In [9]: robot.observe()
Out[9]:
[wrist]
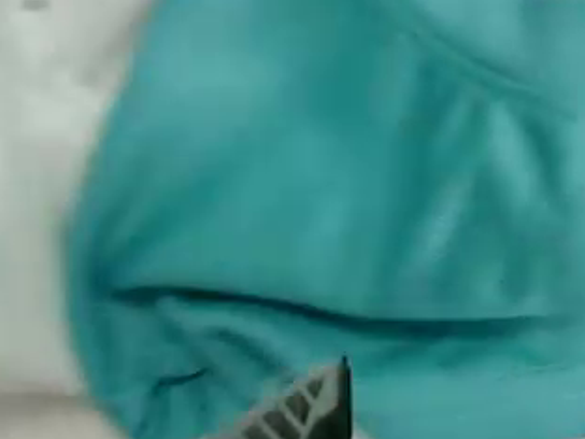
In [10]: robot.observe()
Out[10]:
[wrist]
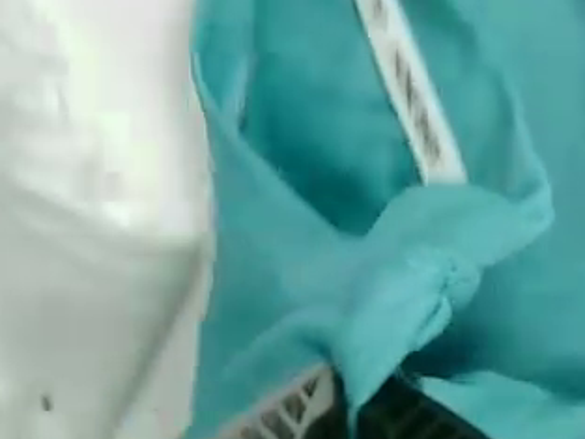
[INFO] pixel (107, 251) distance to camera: 0.247 m.
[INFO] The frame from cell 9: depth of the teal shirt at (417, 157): 0.186 m.
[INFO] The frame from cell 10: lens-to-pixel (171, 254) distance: 0.249 m.
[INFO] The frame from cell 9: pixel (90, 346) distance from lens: 0.207 m.
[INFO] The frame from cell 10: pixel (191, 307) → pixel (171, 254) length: 0.017 m.
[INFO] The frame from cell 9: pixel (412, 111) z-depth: 0.186 m.
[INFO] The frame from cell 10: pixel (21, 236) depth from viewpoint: 0.248 m.
